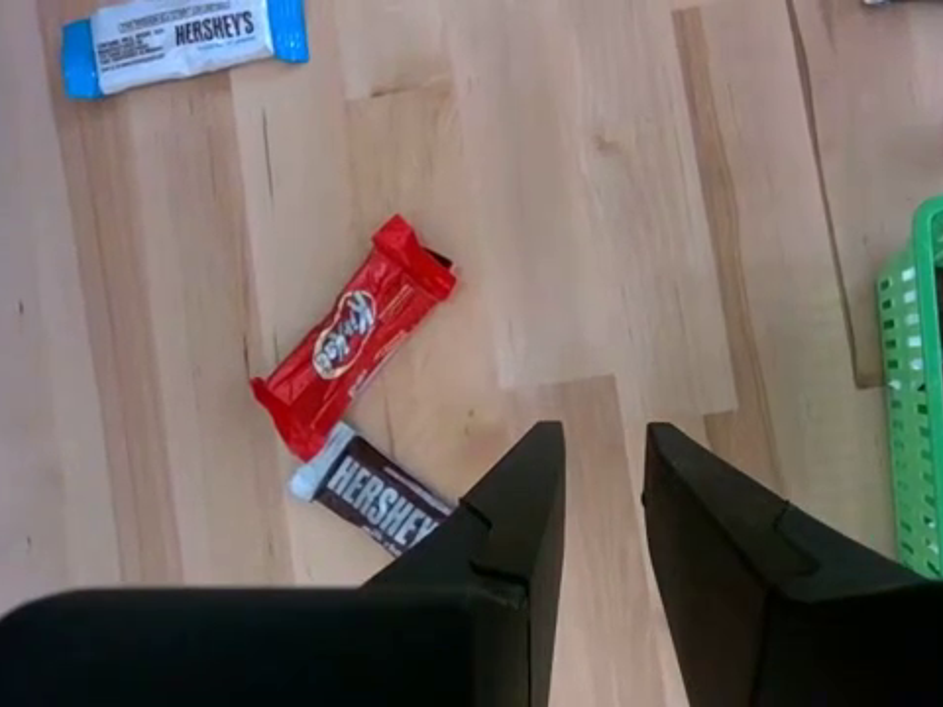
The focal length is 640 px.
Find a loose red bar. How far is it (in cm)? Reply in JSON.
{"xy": [354, 334], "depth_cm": 23.4}
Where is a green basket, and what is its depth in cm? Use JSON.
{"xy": [904, 354], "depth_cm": 20.8}
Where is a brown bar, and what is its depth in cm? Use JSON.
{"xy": [374, 499], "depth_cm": 23.6}
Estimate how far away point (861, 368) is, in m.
0.236
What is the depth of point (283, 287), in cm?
25.0
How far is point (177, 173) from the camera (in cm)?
25.5
